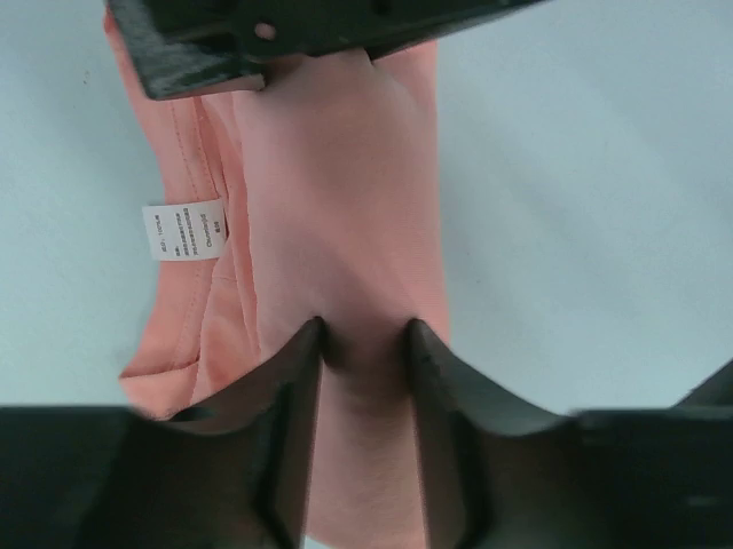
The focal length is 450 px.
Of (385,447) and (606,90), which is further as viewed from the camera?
(606,90)

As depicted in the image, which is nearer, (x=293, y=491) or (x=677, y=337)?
(x=293, y=491)

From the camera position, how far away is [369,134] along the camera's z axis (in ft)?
0.442

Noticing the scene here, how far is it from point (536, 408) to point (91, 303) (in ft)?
0.650

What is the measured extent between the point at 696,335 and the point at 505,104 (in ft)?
0.437

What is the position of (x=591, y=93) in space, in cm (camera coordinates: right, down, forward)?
(9.4, -7.9, 18.8)

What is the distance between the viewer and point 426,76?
0.532ft

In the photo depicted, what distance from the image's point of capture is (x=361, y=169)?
0.135 m

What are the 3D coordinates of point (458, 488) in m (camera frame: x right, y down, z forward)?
(0.014, 0.033, 0.069)

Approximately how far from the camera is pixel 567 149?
0.191 m

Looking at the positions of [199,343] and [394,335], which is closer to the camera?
[394,335]

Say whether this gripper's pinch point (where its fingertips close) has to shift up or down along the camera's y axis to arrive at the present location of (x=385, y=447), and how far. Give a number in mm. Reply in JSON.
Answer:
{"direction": "down", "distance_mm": 38}

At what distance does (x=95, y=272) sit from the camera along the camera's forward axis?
0.654ft

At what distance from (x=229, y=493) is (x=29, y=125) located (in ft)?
0.698

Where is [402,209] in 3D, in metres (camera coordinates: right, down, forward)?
(0.010, -0.022, 0.141)

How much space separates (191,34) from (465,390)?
0.084 meters

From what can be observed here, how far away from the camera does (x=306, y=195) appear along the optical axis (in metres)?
0.137

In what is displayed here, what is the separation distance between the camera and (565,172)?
192 millimetres

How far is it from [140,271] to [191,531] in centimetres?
17.4

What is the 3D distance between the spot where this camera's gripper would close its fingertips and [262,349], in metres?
0.041

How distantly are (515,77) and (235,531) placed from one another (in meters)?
0.192

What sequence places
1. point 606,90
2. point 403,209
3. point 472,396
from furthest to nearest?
point 606,90
point 403,209
point 472,396

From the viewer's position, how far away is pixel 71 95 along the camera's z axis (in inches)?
7.61

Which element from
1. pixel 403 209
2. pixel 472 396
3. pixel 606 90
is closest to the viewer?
pixel 472 396

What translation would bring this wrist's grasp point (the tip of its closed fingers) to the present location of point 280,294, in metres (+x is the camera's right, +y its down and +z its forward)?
(-0.028, -0.012, 0.001)

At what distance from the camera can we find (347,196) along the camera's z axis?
135mm

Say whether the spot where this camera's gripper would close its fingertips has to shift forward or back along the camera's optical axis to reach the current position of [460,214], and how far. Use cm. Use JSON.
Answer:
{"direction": "forward", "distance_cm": 4.5}
